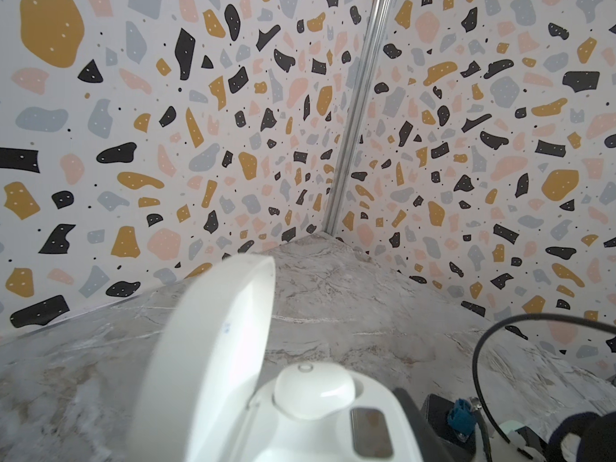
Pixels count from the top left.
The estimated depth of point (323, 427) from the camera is 6.8 centimeters.
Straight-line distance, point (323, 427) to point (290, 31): 63.0 centimeters.
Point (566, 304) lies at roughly 61.7 centimeters from the camera.
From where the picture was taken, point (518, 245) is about 65.6 centimeters away.
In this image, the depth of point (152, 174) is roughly 47.0 centimeters.
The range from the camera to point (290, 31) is 56.6 centimeters.
